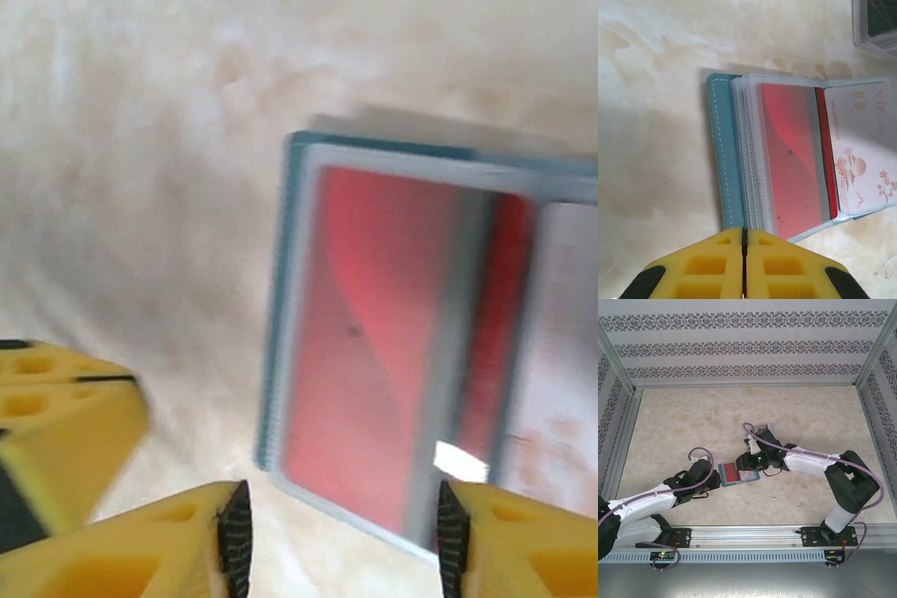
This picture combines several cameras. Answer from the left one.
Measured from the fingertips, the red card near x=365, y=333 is 62 mm away.
